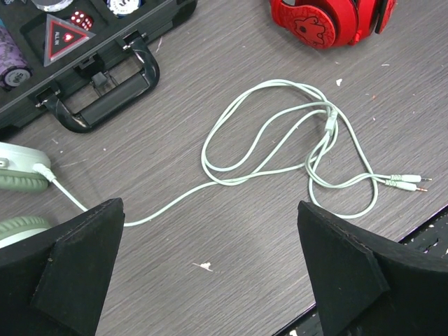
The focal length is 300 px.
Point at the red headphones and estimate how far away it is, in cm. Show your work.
Location: (329, 24)
Endpoints: (277, 24), (386, 24)
Apparent size = 386 - 277 = 109 px
Actual size ≈ 12.5 cm
Depth = focal length * actual size / apparent size = 300 * 12.5 / 109 = 34.4 cm
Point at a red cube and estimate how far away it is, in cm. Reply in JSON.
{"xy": [82, 20], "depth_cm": 36.4}
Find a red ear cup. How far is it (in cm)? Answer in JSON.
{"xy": [382, 22], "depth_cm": 34.0}
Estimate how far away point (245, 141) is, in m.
0.373
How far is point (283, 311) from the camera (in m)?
0.329
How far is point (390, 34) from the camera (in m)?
0.395
